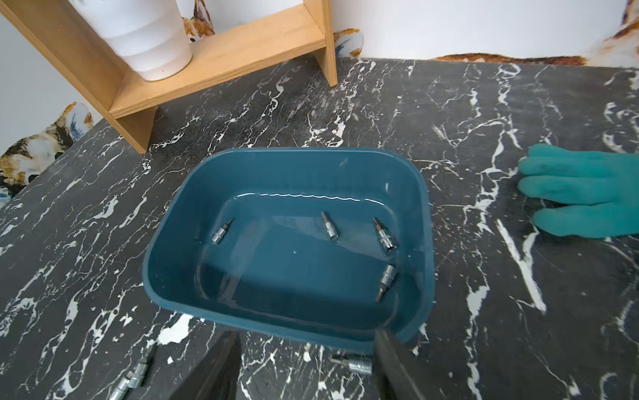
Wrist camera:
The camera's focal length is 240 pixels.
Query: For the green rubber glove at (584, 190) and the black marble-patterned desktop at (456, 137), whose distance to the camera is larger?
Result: The more distant is the black marble-patterned desktop.
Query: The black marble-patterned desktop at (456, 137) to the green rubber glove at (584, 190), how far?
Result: ~12.7 centimeters
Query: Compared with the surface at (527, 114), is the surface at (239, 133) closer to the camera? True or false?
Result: False
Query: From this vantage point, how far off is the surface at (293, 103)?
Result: The camera is 41.4 centimeters from the surface at (293, 103).
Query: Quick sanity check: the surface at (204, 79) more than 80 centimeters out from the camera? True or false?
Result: False
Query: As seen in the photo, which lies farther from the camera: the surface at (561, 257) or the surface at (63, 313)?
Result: Probably the surface at (63, 313).
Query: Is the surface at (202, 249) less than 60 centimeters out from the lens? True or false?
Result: True
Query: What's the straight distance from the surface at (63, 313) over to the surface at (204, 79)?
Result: They're about 34.1 centimeters apart.
